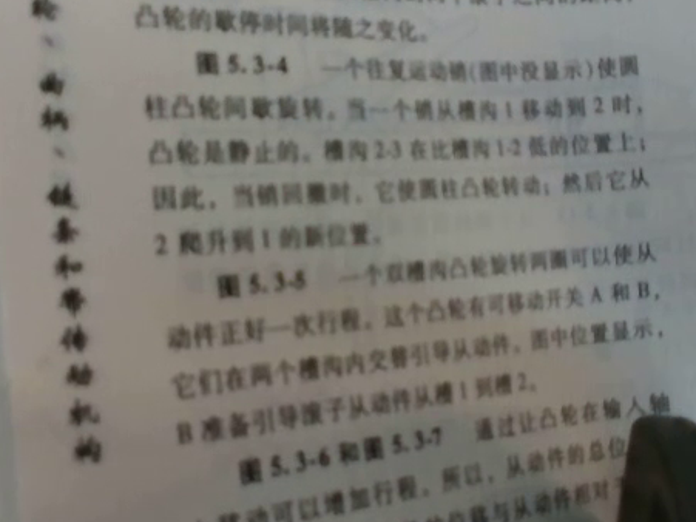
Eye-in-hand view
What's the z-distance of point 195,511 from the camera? 108 mm
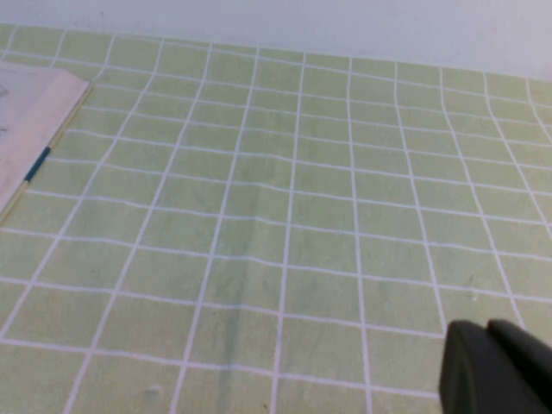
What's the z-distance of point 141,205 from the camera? 360 mm
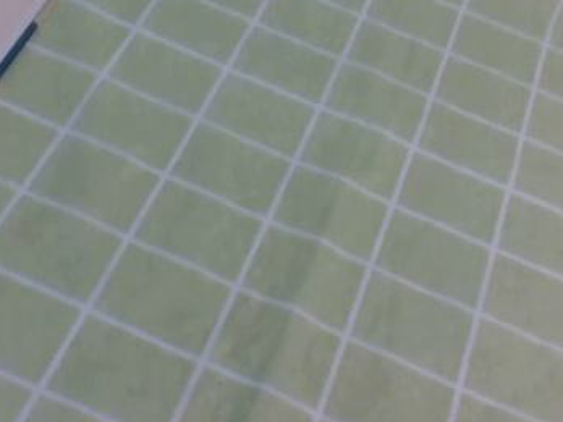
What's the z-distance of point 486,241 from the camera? 445 mm
